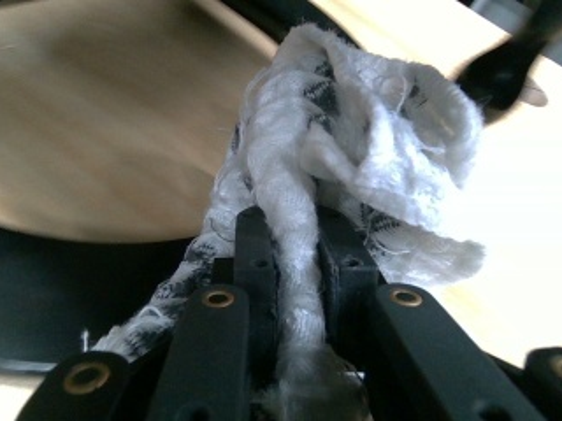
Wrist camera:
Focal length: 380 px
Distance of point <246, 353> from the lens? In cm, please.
5.7 cm or so.

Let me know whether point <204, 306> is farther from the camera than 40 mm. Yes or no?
Yes.

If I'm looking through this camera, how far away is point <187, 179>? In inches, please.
About 5.9 in.

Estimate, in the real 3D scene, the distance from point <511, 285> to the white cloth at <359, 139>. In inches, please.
Estimated: 4.8 in.

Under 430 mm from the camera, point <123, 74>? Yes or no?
Yes.

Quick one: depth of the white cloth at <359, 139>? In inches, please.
Maybe 3.8 in.

